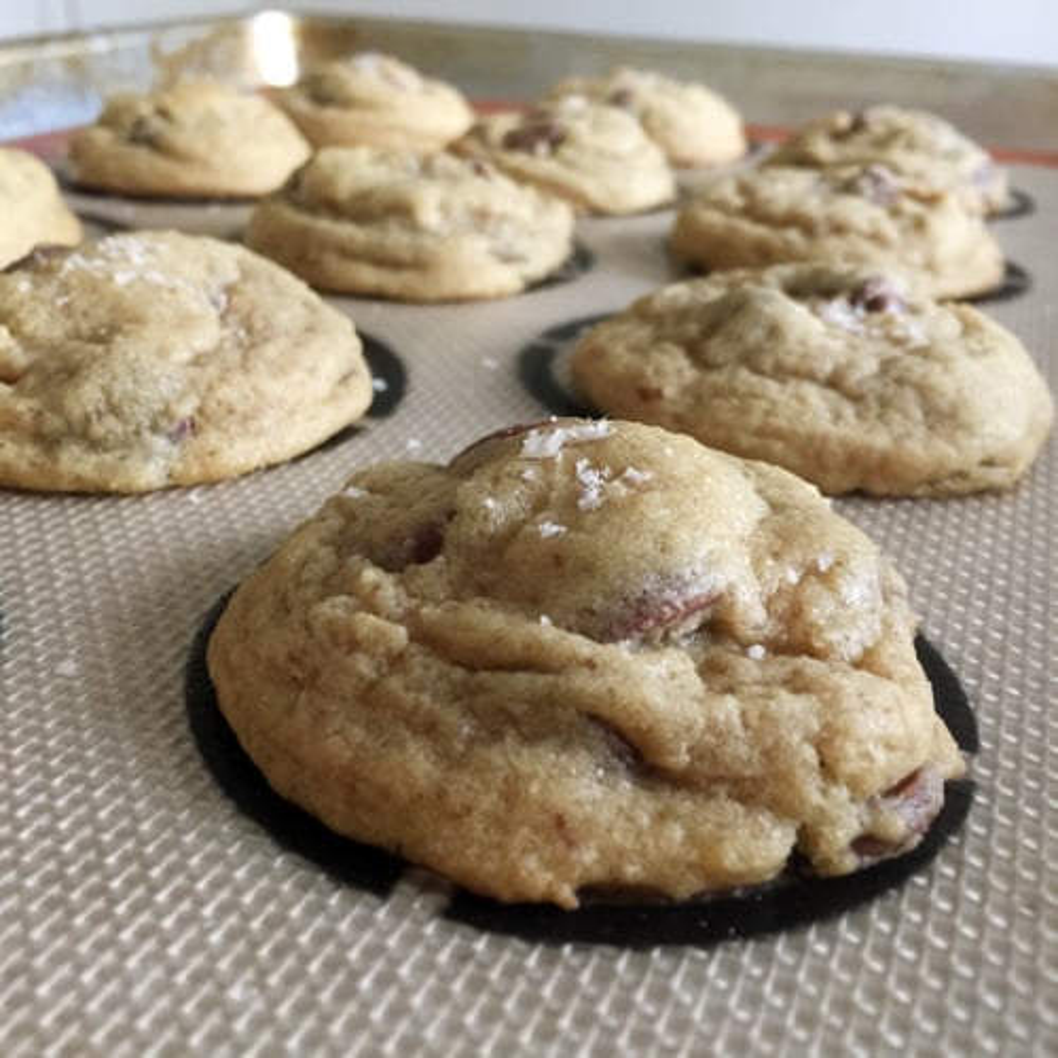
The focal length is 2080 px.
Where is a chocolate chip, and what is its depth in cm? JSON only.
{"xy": [657, 614], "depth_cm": 17.3}
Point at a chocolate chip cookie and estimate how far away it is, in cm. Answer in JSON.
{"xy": [589, 667], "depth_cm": 16.9}
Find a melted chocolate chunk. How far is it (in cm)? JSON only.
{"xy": [908, 811], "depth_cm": 17.0}
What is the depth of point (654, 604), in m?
0.17
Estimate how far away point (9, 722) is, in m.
0.18
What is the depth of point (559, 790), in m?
0.17
